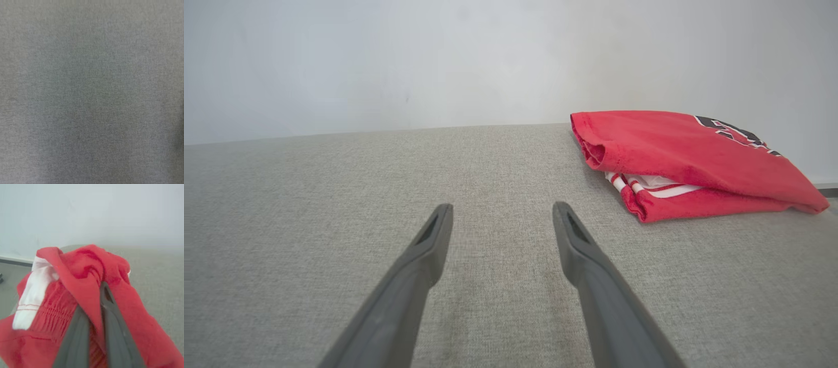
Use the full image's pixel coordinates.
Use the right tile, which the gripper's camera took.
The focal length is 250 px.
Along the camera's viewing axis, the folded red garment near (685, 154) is 21.5 centimetres out.
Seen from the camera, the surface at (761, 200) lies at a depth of 19.9 centimetres.
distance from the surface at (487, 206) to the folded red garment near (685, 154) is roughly 17.7 centimetres
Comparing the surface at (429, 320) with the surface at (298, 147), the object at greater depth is the surface at (298, 147).
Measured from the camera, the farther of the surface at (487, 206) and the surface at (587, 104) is the surface at (587, 104).
